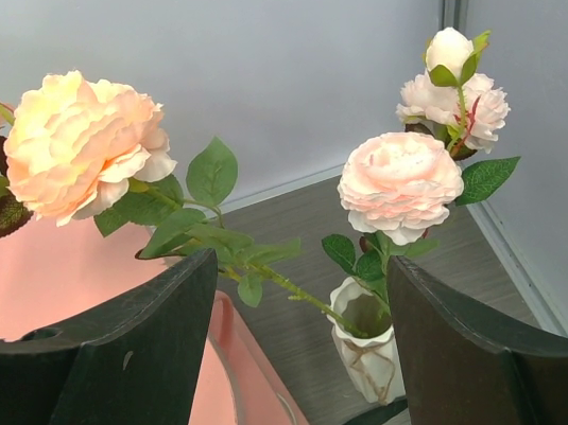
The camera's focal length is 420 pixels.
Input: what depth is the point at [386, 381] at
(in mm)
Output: roughly 423 mm
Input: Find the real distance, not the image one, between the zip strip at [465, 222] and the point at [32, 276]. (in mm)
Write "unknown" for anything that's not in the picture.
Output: unknown
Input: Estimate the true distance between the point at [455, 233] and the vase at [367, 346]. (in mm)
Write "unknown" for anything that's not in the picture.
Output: roughly 374 mm
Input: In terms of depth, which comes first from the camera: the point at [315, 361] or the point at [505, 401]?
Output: the point at [505, 401]
